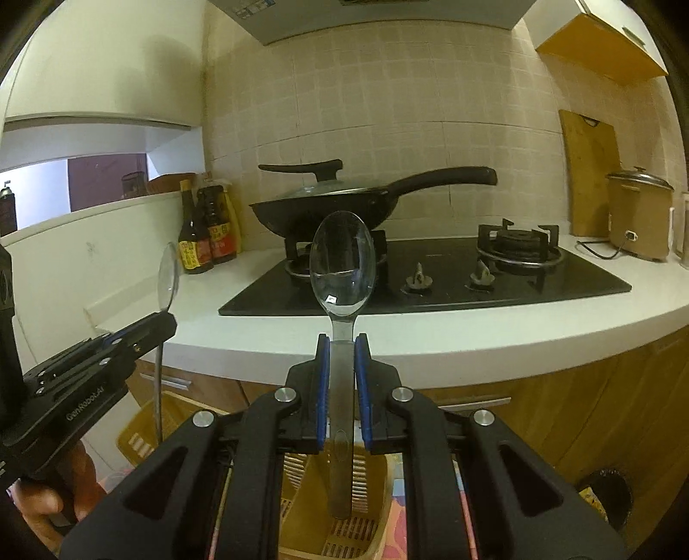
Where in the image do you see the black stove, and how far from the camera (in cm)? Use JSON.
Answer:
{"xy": [431, 284], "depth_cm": 40.0}

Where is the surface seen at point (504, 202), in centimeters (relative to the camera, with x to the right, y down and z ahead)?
(52.4, -25.3, 71.8)

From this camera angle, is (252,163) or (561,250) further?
(252,163)

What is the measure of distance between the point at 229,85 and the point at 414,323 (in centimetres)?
100.8

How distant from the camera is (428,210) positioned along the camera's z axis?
778 mm

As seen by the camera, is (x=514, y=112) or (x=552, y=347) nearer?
(x=552, y=347)

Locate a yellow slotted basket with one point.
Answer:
(366, 474)

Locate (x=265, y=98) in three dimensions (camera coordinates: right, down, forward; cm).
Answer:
(-26.4, -62.3, 72.6)

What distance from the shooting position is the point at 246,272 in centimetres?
62.6

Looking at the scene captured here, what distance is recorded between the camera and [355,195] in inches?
16.13

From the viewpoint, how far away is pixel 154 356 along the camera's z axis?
1.140 feet

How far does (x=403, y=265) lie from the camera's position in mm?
514

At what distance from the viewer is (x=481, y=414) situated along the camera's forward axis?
0.07 m

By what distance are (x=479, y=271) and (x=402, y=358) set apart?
20.3 cm

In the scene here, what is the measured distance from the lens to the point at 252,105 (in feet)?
2.43

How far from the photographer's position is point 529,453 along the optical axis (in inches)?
1.85

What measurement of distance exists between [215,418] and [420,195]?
81.3 cm

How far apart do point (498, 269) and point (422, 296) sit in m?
0.19

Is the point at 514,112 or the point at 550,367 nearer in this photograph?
the point at 550,367
